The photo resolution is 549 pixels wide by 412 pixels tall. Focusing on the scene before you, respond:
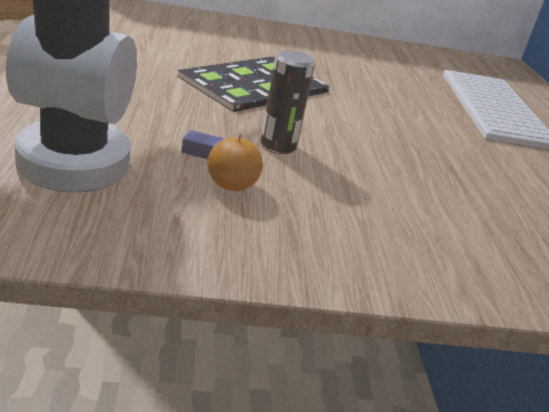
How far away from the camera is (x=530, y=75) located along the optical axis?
1392mm

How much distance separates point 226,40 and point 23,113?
0.519m

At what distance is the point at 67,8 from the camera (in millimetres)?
592

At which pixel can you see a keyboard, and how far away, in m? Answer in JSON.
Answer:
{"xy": [500, 111], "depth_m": 1.110}

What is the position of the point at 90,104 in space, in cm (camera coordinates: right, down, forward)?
(-19.2, -10.6, 64.1)

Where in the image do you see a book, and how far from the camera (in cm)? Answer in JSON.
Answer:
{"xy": [239, 82], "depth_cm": 102.2}

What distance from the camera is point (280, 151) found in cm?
84.8

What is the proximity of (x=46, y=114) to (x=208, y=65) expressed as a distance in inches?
17.36

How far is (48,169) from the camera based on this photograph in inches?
26.30

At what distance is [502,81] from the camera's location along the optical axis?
1.262 m

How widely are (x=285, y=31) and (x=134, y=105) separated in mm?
564

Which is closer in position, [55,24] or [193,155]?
[55,24]

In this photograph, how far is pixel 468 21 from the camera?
1.441 meters

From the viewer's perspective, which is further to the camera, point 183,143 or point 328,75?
point 328,75

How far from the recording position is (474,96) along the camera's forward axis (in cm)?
115.2

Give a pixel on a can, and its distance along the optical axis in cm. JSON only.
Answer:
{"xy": [287, 101], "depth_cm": 80.8}

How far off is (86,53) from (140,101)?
11.69 inches

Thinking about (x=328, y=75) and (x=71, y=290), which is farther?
(x=328, y=75)

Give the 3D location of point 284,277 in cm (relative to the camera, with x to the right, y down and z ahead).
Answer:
(1.0, 7.2, 62.8)

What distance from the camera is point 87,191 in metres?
0.694
